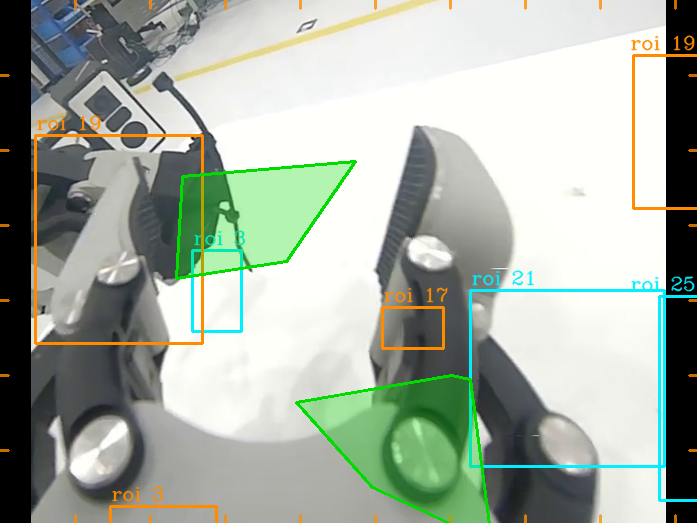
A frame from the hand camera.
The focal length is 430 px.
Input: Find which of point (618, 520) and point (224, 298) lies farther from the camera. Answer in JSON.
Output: {"estimate": "point (224, 298)"}
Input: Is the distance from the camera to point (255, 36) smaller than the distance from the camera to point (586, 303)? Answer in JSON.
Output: {"estimate": false}
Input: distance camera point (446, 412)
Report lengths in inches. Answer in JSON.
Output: {"estimate_in": 2.9}
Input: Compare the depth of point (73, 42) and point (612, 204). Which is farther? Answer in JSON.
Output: {"estimate": "point (73, 42)"}
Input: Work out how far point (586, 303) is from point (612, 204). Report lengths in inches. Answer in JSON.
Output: {"estimate_in": 3.0}
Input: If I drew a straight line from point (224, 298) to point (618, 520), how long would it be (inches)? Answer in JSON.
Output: {"estimate_in": 11.2}
